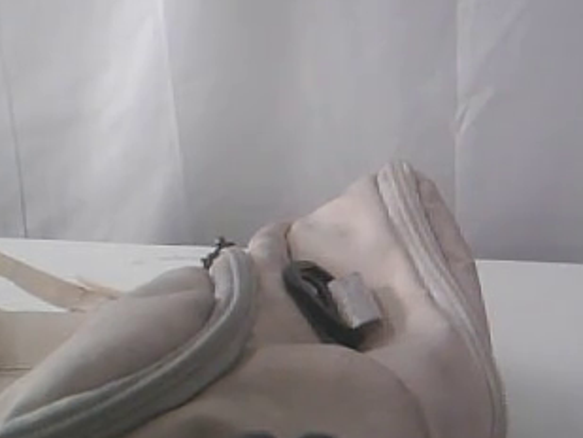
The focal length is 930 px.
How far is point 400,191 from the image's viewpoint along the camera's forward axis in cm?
39.1

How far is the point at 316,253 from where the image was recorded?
0.385 meters

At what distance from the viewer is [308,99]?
31.53 inches

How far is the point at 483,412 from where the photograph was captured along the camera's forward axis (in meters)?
0.287

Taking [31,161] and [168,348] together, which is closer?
[168,348]

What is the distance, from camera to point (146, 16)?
802mm

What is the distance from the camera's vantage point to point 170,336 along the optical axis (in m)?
0.249

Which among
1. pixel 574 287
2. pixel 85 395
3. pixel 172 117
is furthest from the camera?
pixel 172 117

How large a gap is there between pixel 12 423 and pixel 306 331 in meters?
0.120

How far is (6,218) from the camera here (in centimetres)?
89.9

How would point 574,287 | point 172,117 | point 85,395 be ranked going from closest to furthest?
1. point 85,395
2. point 574,287
3. point 172,117

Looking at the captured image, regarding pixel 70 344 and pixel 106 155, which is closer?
pixel 70 344

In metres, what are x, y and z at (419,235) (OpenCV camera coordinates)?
(0.051, 0.006, 0.369)

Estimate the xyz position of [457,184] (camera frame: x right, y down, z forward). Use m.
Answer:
(0.143, -0.030, 0.810)

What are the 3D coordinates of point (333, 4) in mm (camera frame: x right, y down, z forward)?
(34, -174, 771)

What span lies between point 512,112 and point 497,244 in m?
0.120

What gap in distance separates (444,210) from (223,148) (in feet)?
1.507

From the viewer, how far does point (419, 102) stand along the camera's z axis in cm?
78.8

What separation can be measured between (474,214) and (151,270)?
11.29 inches

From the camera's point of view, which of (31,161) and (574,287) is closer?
(574,287)

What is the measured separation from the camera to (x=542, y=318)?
2.149 feet

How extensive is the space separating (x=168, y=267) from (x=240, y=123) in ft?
0.501

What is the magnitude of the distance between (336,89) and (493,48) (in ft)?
0.430
